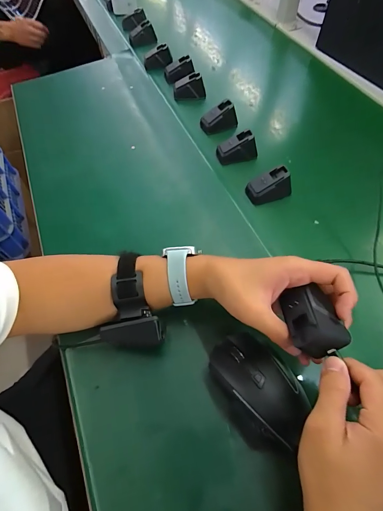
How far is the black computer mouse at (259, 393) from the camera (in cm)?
30.5
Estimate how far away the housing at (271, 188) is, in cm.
46.4
